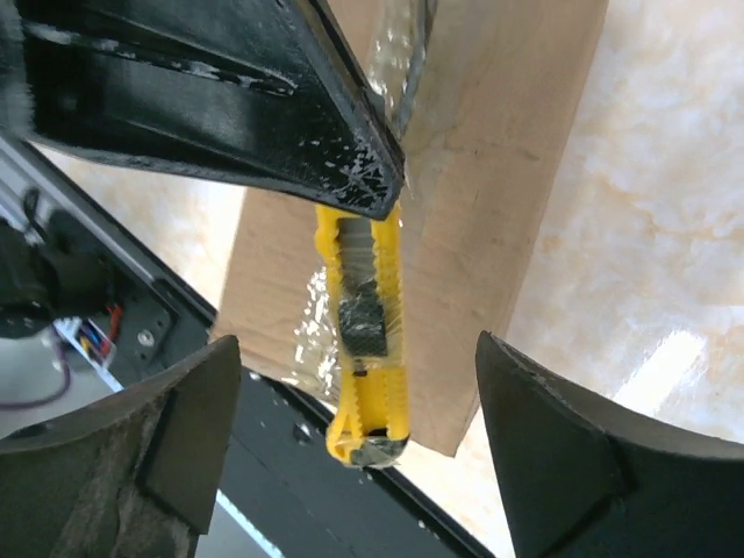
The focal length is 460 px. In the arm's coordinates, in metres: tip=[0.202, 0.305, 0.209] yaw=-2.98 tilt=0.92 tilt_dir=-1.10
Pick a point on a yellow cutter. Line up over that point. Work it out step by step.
Yellow cutter: pixel (366, 314)
Where the gripper would land: (360, 344)
Gap right in the image: about 0.006 m
Gap up in the image: about 0.010 m
Image right, in the arm's axes = (cos(yaw), sin(yaw)) = (cos(-2.98), sin(-2.98)) = (-0.987, -0.161)
Image up, in the arm's axes = (-sin(yaw), cos(yaw)) = (0.161, -0.987)
Move = gap right * image right + gap up * image up = 0.006 * (-0.987, -0.161) + 0.010 * (0.161, -0.987) = (-0.004, -0.011) m
New position = tip + move = (0.202, 0.305) + (-0.004, -0.011) = (0.198, 0.294) m
Length of the move = sqrt((-0.004)^2 + (-0.011)^2) = 0.012 m
Lined up before moving (within 0.02 m)? 0.012 < 0.02, so yes
